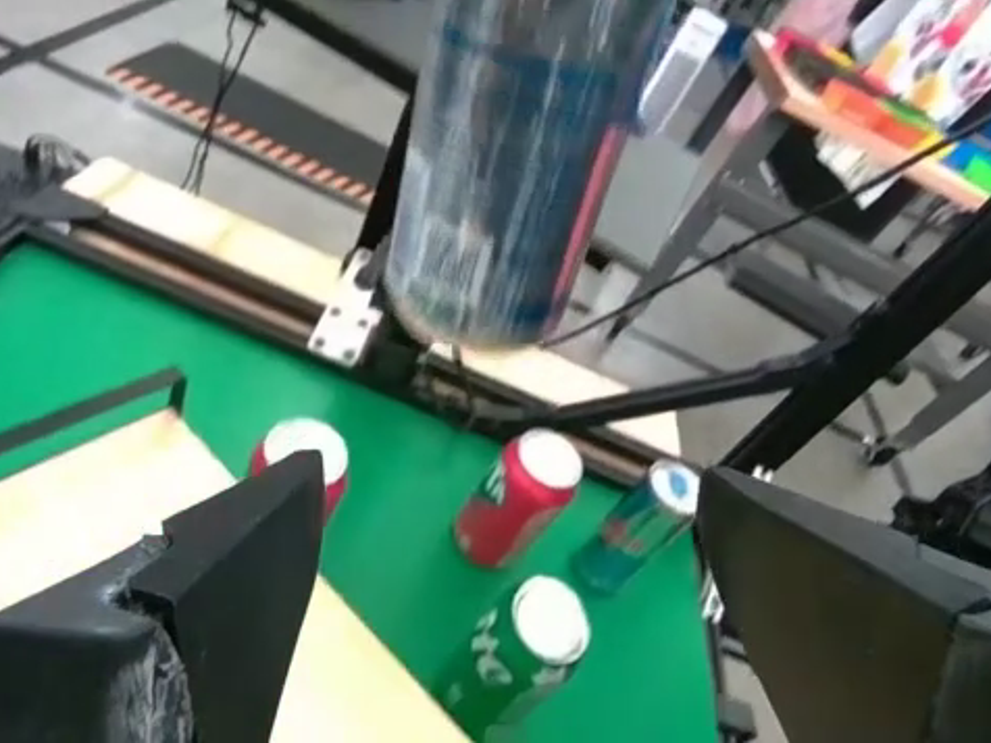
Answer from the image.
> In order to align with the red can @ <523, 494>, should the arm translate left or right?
right
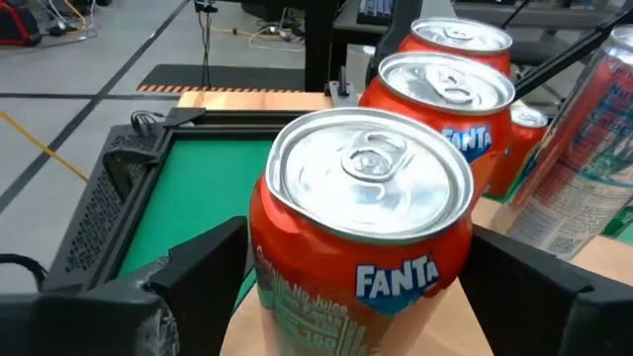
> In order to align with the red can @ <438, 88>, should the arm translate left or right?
right
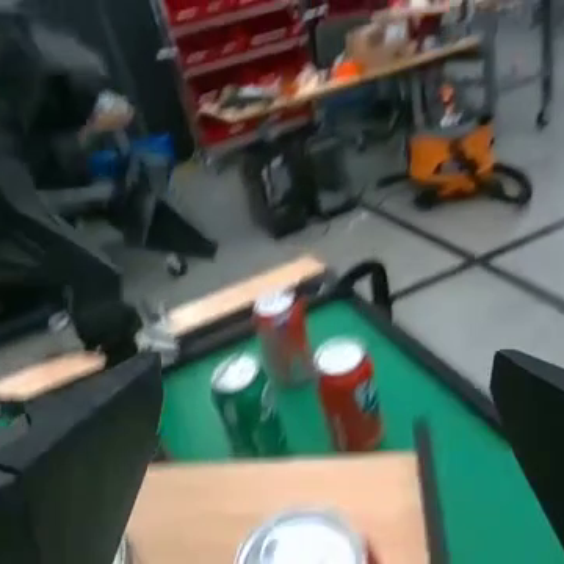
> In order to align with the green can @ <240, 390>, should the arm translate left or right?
left
